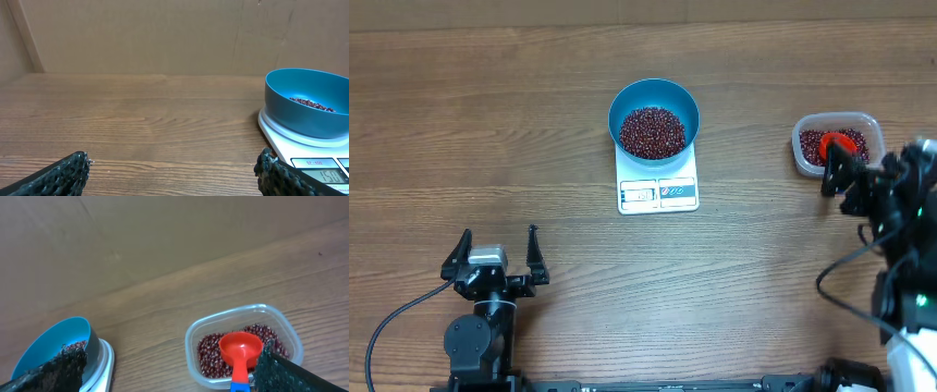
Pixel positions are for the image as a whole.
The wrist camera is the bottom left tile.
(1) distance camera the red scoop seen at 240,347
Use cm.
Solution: 30 centimeters.
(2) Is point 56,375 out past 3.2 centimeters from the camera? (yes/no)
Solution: Yes.
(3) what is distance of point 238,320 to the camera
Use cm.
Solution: 31 centimeters.
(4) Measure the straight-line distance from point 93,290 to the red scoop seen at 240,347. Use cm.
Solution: 52 centimeters.
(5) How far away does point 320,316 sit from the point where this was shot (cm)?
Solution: 32 centimeters.
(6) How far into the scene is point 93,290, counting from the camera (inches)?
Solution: 25 inches.
